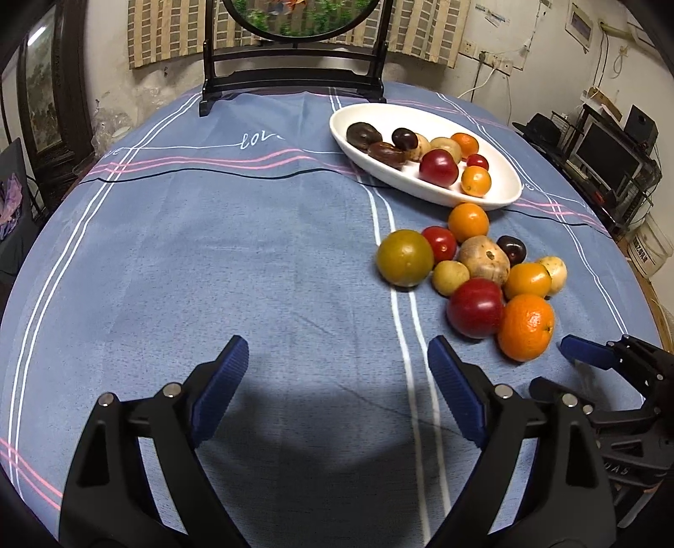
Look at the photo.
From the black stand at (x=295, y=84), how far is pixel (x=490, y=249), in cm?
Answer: 47.7 cm
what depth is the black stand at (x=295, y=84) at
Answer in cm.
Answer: 42.3 cm
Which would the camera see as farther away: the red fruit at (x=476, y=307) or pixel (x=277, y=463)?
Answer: the red fruit at (x=476, y=307)
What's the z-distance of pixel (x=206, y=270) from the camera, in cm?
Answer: 16.5 cm
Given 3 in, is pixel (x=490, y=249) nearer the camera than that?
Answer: no
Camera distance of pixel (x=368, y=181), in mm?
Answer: 252 mm
